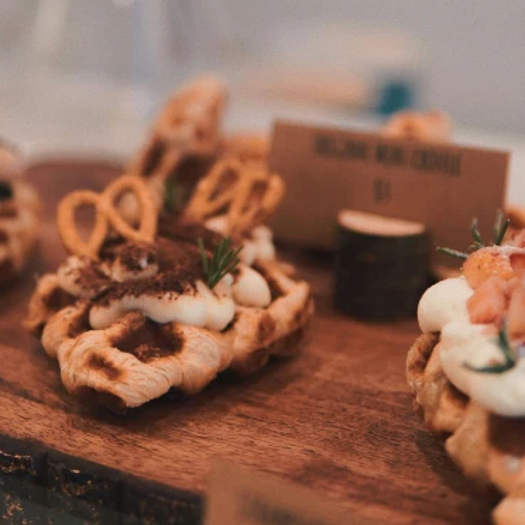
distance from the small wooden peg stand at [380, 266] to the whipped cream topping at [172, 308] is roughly 0.113 m
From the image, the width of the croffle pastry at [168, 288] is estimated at 0.089 m.
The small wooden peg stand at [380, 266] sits 0.719 m from the camera.
